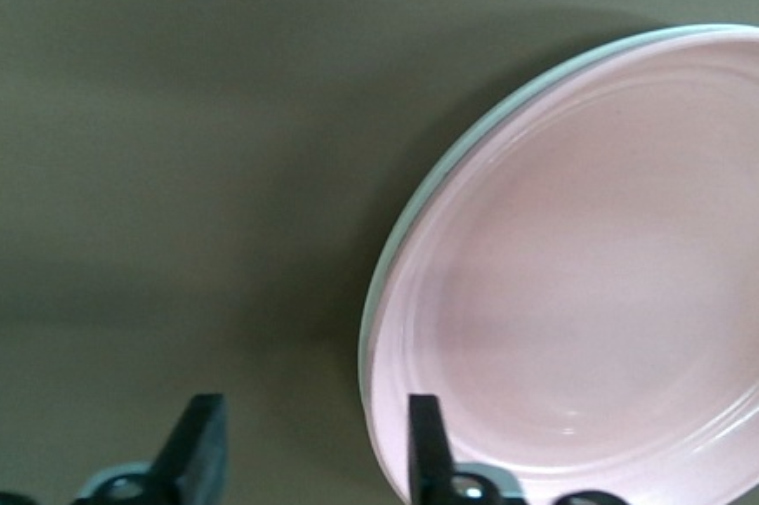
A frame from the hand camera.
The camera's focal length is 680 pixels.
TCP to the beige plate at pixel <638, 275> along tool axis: 7 cm.
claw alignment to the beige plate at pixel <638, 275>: 11 cm right, then 2 cm up.
